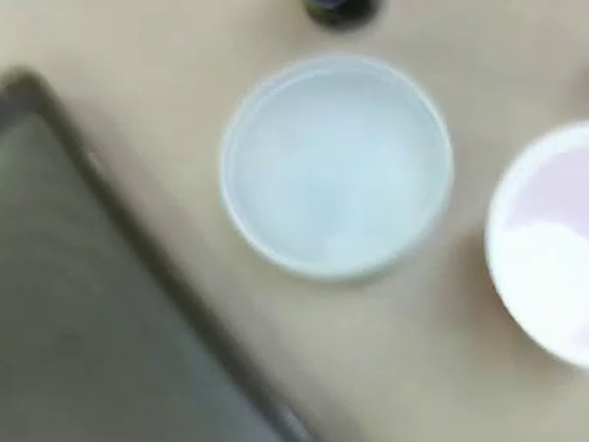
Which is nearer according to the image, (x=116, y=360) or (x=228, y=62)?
(x=116, y=360)

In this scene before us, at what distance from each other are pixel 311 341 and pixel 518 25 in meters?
0.22

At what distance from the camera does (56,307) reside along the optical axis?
0.36 meters

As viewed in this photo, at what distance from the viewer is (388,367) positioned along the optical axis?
0.33 metres

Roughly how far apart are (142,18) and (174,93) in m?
0.06

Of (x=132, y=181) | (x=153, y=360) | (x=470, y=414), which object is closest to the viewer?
(x=470, y=414)

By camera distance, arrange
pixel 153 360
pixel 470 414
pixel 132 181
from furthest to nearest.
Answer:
1. pixel 132 181
2. pixel 153 360
3. pixel 470 414

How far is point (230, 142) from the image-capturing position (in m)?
0.31

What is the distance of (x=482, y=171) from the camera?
34.3 cm

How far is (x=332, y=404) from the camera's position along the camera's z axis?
12.94 inches

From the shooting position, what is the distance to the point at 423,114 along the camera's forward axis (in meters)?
0.31

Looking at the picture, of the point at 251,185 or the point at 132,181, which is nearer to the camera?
the point at 251,185

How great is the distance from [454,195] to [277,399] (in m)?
0.14

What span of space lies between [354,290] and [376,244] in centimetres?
2.7

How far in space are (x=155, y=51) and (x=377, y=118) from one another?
0.15 metres

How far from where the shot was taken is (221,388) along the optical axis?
0.34 m

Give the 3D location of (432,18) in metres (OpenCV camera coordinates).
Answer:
(0.080, -0.124, 0.368)

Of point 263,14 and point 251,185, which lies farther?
point 263,14

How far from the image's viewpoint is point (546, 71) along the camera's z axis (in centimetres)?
35.0

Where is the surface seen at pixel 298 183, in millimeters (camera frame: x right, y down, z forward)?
(2, -21, 355)

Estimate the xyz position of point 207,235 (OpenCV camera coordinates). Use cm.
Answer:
(-4.9, 0.8, 35.8)

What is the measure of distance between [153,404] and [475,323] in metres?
0.18

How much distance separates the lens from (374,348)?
33.2 cm
